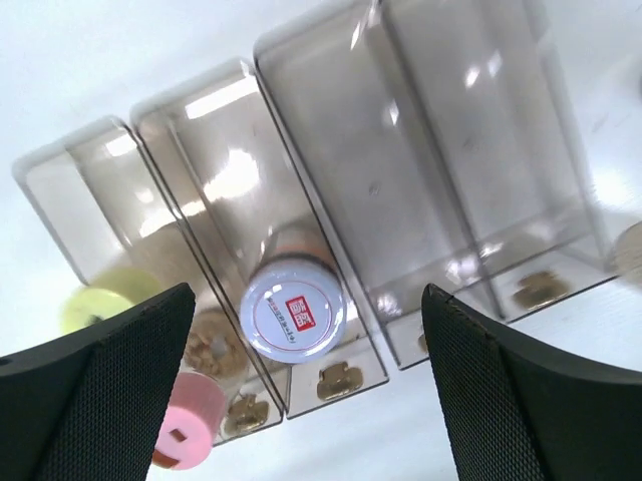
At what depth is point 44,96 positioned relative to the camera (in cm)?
28.4

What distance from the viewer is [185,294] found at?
0.139m

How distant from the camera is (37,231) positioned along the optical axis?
1.014 feet

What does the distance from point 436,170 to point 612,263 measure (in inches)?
6.81

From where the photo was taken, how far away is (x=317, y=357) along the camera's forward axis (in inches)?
9.26

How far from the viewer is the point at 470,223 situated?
317 millimetres

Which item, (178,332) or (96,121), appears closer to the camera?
(178,332)

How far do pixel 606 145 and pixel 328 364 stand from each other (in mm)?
280

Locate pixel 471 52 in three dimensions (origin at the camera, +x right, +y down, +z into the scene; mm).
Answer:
(109, -139, 283)

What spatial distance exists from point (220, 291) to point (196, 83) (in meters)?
0.161

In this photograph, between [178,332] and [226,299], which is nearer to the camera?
[178,332]

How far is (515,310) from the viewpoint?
1.007ft

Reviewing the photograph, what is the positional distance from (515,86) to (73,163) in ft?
1.104

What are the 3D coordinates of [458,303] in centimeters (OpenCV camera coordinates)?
(4.2, 1.8, 12.0)

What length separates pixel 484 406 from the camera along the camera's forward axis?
0.295ft

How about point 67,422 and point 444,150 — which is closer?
point 67,422

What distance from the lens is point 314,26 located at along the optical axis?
276 mm
